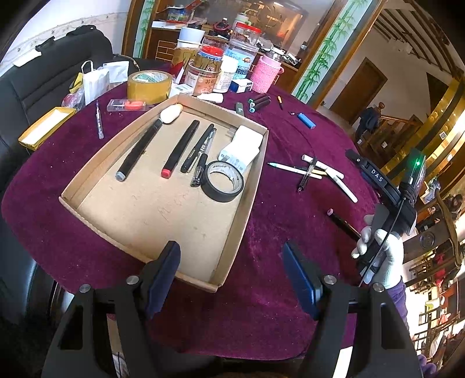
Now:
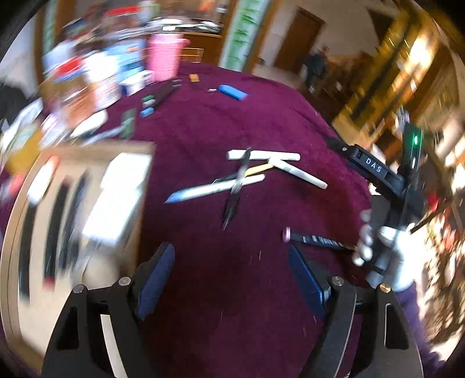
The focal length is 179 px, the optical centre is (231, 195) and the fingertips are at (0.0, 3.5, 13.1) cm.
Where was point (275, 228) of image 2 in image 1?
[323, 207]
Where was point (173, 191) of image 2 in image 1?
[271, 161]
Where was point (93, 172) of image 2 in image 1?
[217, 127]
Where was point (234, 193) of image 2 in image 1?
[305, 177]
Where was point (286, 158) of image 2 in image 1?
[336, 174]
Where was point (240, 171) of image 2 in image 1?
[310, 167]
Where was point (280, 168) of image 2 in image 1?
[331, 177]
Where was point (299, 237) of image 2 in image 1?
[337, 217]
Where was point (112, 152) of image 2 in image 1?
[238, 121]
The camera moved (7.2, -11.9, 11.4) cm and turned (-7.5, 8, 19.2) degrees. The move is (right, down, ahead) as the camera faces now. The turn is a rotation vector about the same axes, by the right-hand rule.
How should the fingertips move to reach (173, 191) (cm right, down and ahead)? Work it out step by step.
Same point in image 1: (271, 161)
Lens distortion: small
Corrected for the turn = (271, 161) rotated by (7.5, -8, -19.2) degrees = (229, 130)
Disparity in y = 130 − 191 = -61 px
Pixels from centre = 130 − 195 = -65 px
Depth = (focal length × move down − pixels from centre × move ahead) ÷ disparity = (179 × (-11.9) − (-65) × 11.4) ÷ (-61) = (-2130.1 − (-741)) ÷ (-61) = -1389.1 ÷ (-61) = 22.8 cm
Right of the camera ≈ -7.7 cm
Down from the camera ≈ -0.6 cm
Offset = (right, down, depth) − fingertips = (-7.7, -0.6, 22.8) − (0.0, 3.5, 13.1) = (-7.7, -4.1, 9.7) cm
Between the fingers? no
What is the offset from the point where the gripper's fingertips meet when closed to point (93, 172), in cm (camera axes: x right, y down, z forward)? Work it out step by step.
Same point in image 1: (217, 127)
Lens distortion: too large to triangulate
Estimated depth ≈ 19.3 cm
Right of the camera ≈ -19.1 cm
Down from the camera ≈ -3.2 cm
Offset = (right, down, depth) − fingertips = (-19.1, -3.2, 19.3) − (0.0, 3.5, 13.1) = (-19.1, -6.7, 6.2) cm
Between the fingers? no
